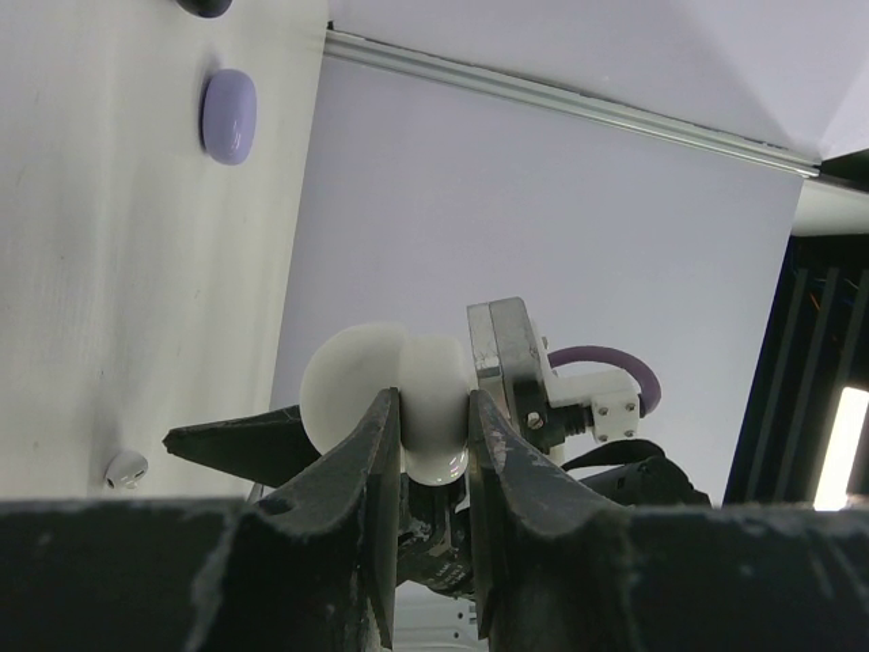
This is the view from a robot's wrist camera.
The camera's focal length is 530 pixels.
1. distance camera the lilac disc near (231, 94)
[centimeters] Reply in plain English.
From where the picture was taken, the lilac disc near (231, 94) is about 27 cm away.
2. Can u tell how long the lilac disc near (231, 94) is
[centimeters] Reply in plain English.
Taking its longest dimension, the lilac disc near (231, 94) measures about 5 cm.
